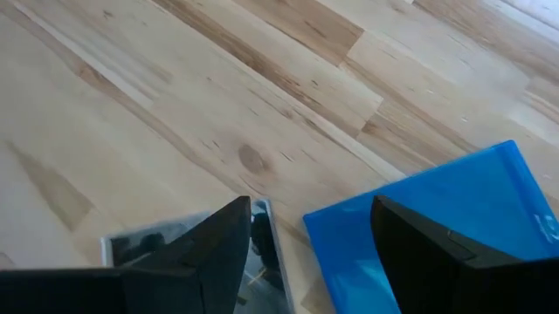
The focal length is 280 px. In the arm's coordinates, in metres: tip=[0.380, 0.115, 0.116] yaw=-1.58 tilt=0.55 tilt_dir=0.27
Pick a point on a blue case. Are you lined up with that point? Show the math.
Blue case: at (478, 194)
Spot straight below the gripper: (322, 206)
Offset right in the picture ≈ 0.118 m
Offset up in the picture ≈ 0.009 m
Picture right, in the arm's axes = (cos(yaw), sin(yaw)) = (cos(-1.58), sin(-1.58)) = (-0.009, -1.000)
Picture up, in the arm's axes = (-sin(yaw), cos(yaw)) = (1.000, -0.009)
Move = offset right × picture right + offset up × picture up = 0.118 × (-0.009, -1.000) + 0.009 × (1.000, -0.009) = (0.008, -0.118) m
Target = tip + move = (0.380, 0.115) + (0.008, -0.118) = (0.388, -0.003) m
Length of the move = √(0.008² + (-0.118)²) = 0.118 m
Lined up (within 0.02 m)? 0.118 ≥ 0.02, so no
